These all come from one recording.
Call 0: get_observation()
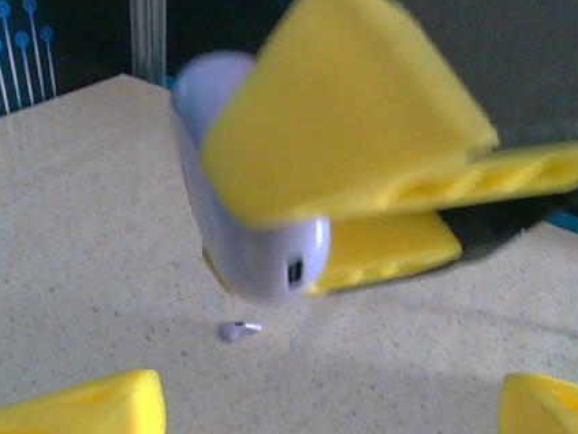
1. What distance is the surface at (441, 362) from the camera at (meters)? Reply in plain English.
The picture puts the surface at (441, 362) at a depth of 0.429 m.
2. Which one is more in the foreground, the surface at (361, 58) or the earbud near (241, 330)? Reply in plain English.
Of the surface at (361, 58) and the earbud near (241, 330), the one in front from the camera's view is the surface at (361, 58).
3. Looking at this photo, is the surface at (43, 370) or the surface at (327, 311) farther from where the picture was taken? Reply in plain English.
For the surface at (43, 370) versus the surface at (327, 311), the deeper object is the surface at (327, 311).
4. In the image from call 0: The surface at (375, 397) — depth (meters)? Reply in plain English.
From the lens, the surface at (375, 397) is about 0.393 m away.
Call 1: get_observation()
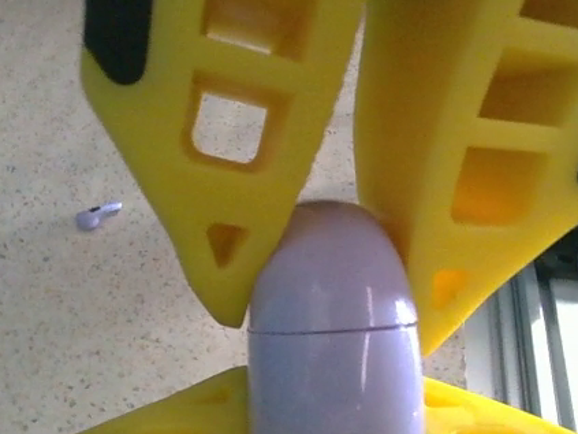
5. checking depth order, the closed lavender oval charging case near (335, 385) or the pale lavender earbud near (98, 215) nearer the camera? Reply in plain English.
For the closed lavender oval charging case near (335, 385) versus the pale lavender earbud near (98, 215), closer to the camera is the closed lavender oval charging case.
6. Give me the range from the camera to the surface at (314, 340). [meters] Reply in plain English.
The surface at (314, 340) sits 0.056 m from the camera.
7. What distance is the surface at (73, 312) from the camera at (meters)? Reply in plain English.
The depth at the surface at (73, 312) is 0.356 m.
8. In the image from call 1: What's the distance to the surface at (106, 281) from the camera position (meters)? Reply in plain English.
The estimated depth of the surface at (106, 281) from the camera is 0.370 m.
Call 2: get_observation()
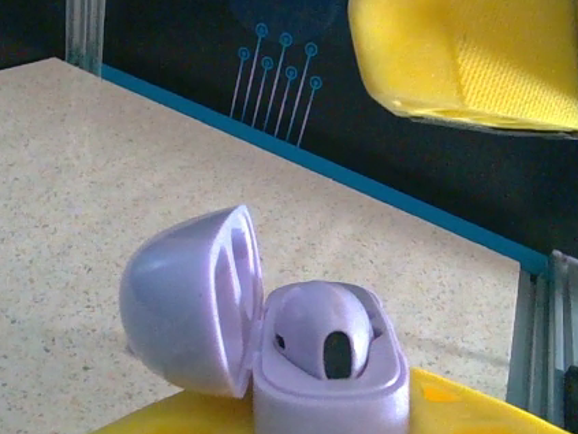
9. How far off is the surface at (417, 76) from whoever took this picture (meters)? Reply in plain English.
The distance between the lens and the surface at (417, 76) is 0.082 m.
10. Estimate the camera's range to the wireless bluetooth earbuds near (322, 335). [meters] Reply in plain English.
In this image, the depth of the wireless bluetooth earbuds near (322, 335) is roughly 0.068 m.
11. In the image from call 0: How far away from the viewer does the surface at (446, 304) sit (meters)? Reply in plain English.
The surface at (446, 304) has a depth from the camera of 0.485 m.
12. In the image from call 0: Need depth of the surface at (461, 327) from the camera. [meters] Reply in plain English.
The surface at (461, 327) has a depth from the camera of 0.462 m.
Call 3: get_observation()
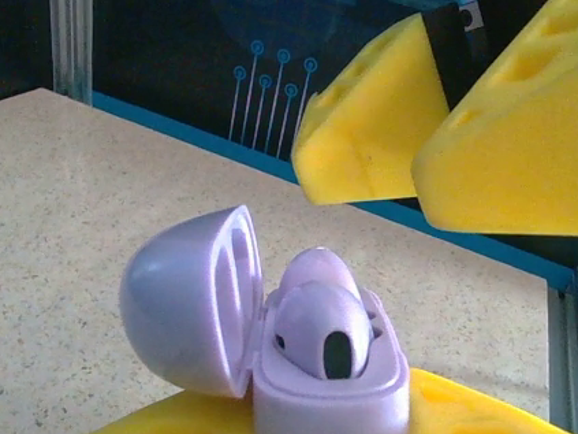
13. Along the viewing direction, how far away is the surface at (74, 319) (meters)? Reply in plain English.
The range from the camera to the surface at (74, 319) is 0.417 m.
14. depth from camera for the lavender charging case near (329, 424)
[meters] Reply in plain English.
Relative to the camera, the lavender charging case near (329, 424) sits at a depth of 0.060 m.
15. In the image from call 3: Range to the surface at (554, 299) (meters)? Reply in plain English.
In camera coordinates, the surface at (554, 299) has a depth of 0.571 m.
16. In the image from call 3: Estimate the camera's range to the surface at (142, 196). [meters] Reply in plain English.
From the lens, the surface at (142, 196) is about 0.575 m away.
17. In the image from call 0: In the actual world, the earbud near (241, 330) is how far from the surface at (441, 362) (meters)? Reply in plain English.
The earbud near (241, 330) and the surface at (441, 362) sit about 0.165 m from each other.
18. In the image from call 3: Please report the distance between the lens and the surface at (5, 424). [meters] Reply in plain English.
The estimated depth of the surface at (5, 424) from the camera is 0.338 m.
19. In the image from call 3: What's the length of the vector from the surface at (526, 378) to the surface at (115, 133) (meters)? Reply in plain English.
The surface at (115, 133) lies at a distance from the surface at (526, 378) of about 0.542 m.
